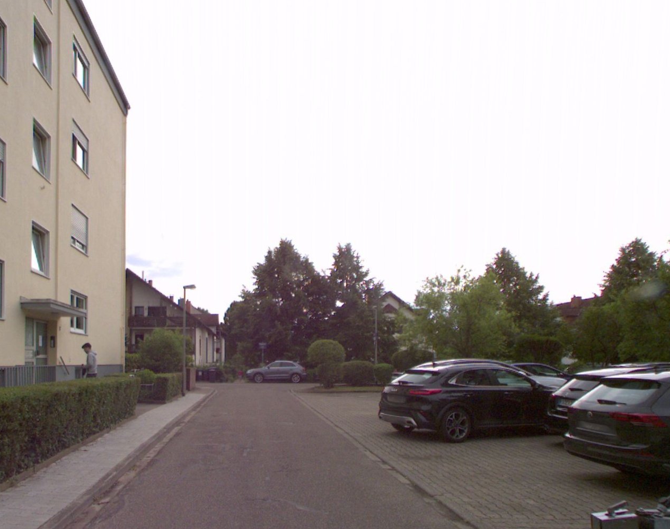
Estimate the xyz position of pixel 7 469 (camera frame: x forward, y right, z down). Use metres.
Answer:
(4.98, -3.70, 2.24)

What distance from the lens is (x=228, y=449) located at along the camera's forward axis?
26.8 ft

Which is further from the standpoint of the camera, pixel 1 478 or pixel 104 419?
pixel 104 419

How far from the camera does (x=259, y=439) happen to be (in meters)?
9.25

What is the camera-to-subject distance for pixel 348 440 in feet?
31.8

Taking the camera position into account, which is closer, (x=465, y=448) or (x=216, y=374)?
(x=465, y=448)

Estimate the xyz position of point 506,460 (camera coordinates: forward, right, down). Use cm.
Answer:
(817, 257, 300)

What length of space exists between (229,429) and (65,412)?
4.50 m

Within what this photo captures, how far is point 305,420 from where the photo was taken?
12.8m

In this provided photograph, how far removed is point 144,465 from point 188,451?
96cm

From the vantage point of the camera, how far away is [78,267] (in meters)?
16.2

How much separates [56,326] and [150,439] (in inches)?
286

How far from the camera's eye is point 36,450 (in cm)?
581

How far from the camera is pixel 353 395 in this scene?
23.4 meters

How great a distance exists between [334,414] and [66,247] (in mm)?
9685

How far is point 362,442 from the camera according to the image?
9.50 metres

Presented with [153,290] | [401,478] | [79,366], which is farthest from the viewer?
[153,290]

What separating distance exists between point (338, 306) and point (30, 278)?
29914 mm

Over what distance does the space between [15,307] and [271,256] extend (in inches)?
1197

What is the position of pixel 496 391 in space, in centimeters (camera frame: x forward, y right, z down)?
(1056, 306, 248)

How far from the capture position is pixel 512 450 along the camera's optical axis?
9.23 m

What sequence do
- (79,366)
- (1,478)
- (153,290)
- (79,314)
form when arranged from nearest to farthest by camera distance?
(1,478), (79,314), (79,366), (153,290)

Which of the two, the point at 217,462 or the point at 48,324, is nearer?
the point at 217,462
